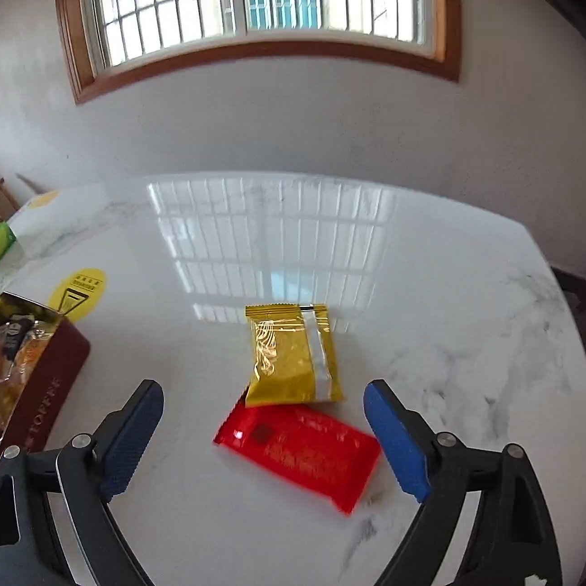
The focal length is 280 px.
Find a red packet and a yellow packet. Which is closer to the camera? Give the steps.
Red packet: pixel (298, 442), depth ≈ 17.2 cm
Yellow packet: pixel (295, 367), depth ≈ 20.2 cm
Depths: 17.2 < 20.2
Answer: red packet
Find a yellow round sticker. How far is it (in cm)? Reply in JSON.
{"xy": [78, 294], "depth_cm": 30.2}
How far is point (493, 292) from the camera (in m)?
0.257
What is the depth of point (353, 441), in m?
0.170
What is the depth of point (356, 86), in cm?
66.8
